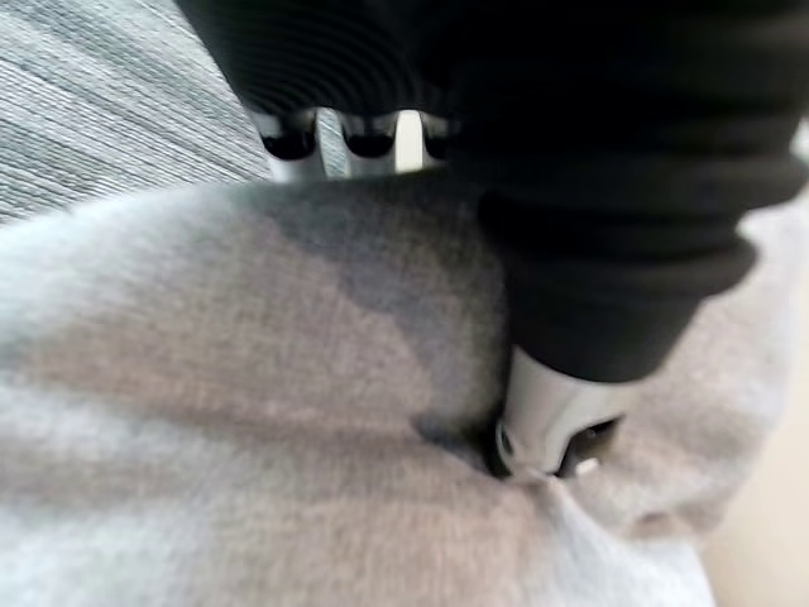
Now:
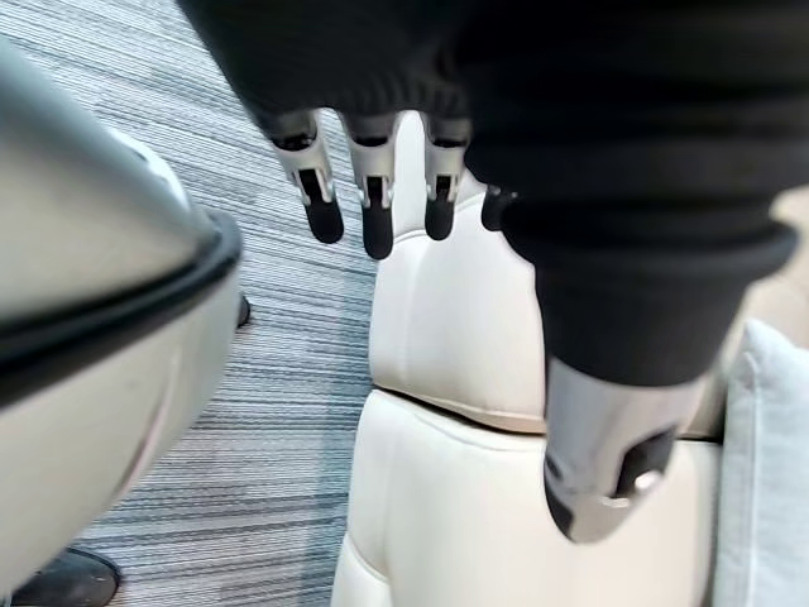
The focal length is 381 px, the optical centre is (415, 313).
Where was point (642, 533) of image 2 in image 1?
out of view
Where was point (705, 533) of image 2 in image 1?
out of view
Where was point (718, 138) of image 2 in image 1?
on the gripper
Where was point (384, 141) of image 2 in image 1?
on the gripper
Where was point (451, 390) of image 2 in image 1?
out of view
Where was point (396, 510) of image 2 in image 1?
out of view
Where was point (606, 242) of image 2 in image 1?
on the gripper
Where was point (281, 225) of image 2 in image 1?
hidden
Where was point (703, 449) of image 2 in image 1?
out of view
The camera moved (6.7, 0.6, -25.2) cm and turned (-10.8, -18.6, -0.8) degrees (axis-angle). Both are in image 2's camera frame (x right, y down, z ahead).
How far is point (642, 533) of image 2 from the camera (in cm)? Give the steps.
Match in image 1: out of view, so can't triangulate
Depth ≈ 33.7 cm
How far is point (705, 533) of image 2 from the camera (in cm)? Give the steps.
Match in image 1: out of view, so can't triangulate
Depth ≈ 37.8 cm
